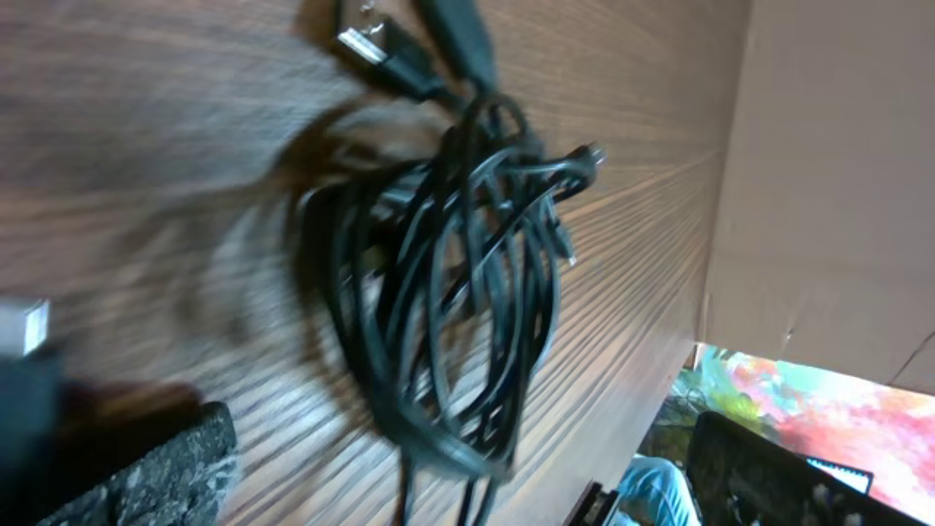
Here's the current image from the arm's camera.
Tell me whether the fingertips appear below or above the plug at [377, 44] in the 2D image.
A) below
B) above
A
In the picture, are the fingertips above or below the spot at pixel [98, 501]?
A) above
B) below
A
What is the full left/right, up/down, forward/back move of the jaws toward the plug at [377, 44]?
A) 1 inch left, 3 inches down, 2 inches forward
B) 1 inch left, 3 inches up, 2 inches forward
B
